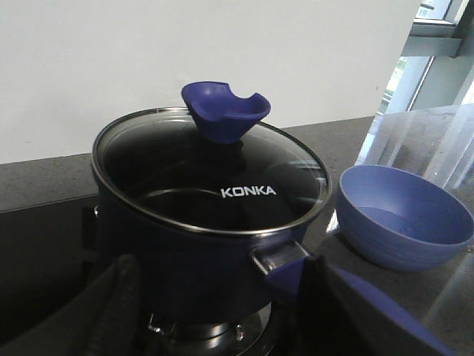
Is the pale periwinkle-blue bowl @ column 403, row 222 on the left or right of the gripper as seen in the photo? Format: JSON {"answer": "right"}
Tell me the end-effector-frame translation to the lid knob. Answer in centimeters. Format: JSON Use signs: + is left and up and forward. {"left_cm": -0.3, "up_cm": 2.1, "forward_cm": 13.8}
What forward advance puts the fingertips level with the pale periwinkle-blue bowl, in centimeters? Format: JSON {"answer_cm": 33.8}
